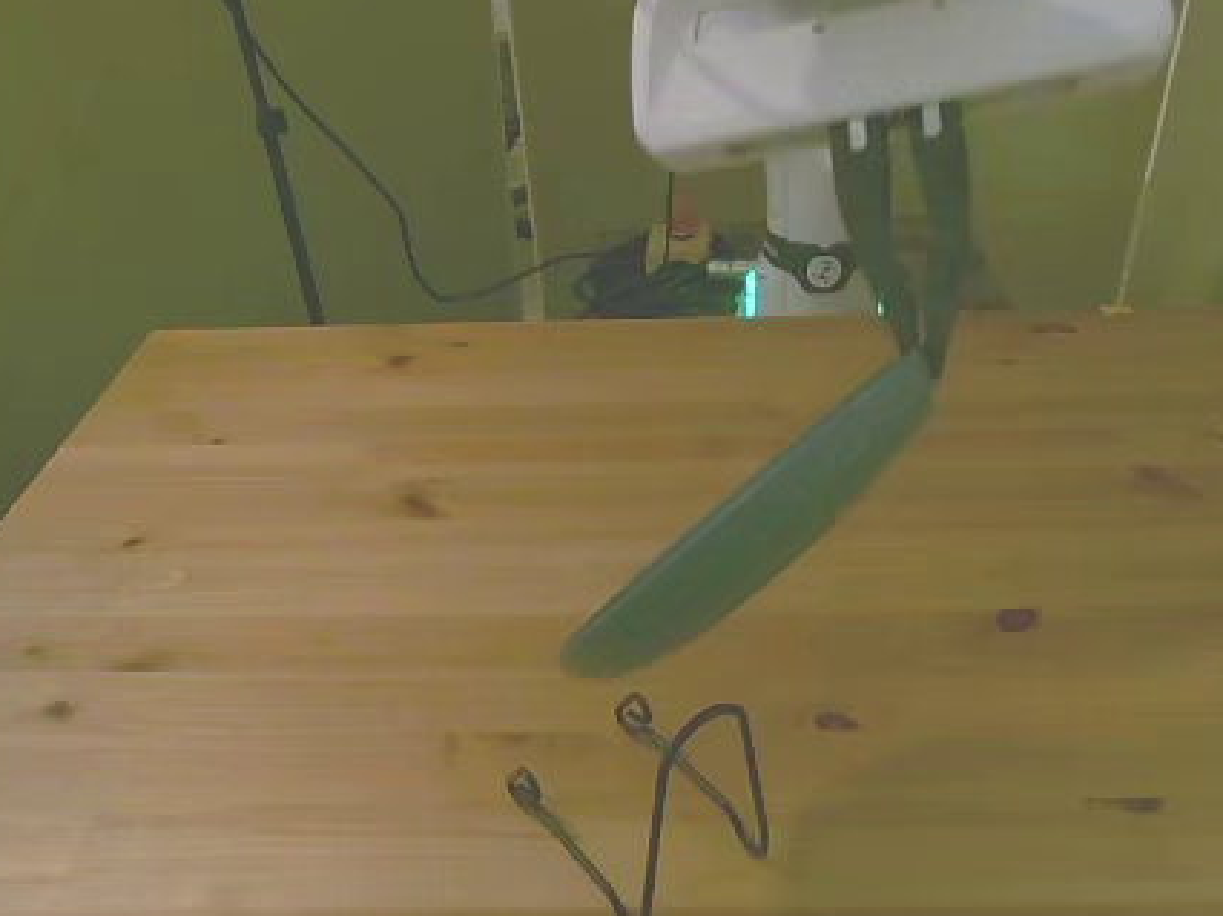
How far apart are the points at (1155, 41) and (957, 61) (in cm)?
6.9
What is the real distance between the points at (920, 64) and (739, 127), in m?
0.081
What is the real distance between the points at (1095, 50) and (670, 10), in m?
0.159
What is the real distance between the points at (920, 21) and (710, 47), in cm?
8.0
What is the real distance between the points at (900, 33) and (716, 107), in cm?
7.3
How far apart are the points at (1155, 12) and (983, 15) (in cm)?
5.7
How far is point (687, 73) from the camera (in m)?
0.435
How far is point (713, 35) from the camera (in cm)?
43.3
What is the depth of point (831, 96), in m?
0.419
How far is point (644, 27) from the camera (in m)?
0.437
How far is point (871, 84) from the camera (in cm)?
41.3
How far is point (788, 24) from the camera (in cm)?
42.3
